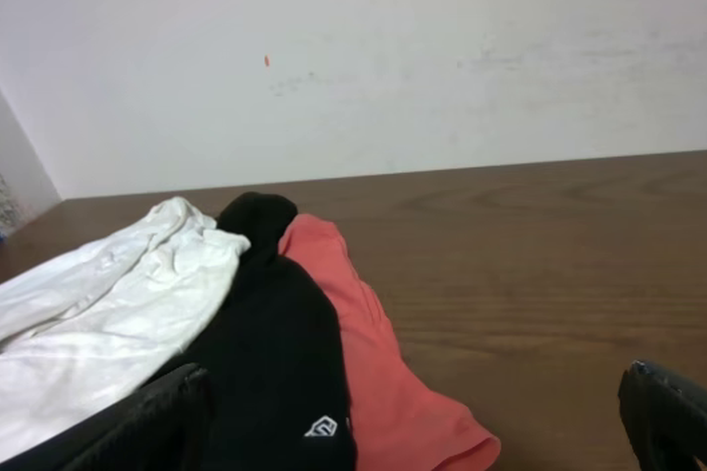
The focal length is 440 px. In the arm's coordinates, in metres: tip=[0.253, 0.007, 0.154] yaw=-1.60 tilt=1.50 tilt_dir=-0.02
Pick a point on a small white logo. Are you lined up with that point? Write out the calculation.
Small white logo: at (324, 428)
Where the gripper would land if it went straight down: below the image
Gap right in the image ~ -0.064 m
Gap up in the image ~ 0.096 m
Image right, in the arm's axes = (cos(yaw), sin(yaw)) = (cos(-1.60), sin(-1.60)) = (-0.029, -1.000)
Image up, in the arm's axes = (-sin(yaw), cos(yaw)) = (1.000, -0.029)
Move = gap right * image right + gap up * image up = -0.064 * (-0.029, -1.000) + 0.096 * (1.000, -0.029) = (0.098, 0.061) m
New position = tip + move = (0.253, 0.007) + (0.098, 0.061) = (0.351, 0.068) m
Distance to move = sqrt(0.098**2 + 0.061**2) = 0.115 m
Lined up (within 0.02 m)? 0.115 >= 0.02, so no
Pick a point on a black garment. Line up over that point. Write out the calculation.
Black garment: at (267, 348)
Where the gripper would land if it went straight down: below the image
Gap right in the image ~ -0.118 m
Gap up in the image ~ 0.164 m
Image right, in the arm's axes = (cos(yaw), sin(yaw)) = (cos(-1.60), sin(-1.60)) = (-0.029, -1.000)
Image up, in the arm's axes = (-sin(yaw), cos(yaw)) = (1.000, -0.029)
Move = gap right * image right + gap up * image up = -0.118 * (-0.029, -1.000) + 0.164 * (1.000, -0.029) = (0.167, 0.113) m
New position = tip + move = (0.253, 0.007) + (0.167, 0.113) = (0.420, 0.120) m
Distance to move = sqrt(0.167**2 + 0.113**2) = 0.202 m
Lined up before moving (within 0.02 m)? 0.202 >= 0.02, so no
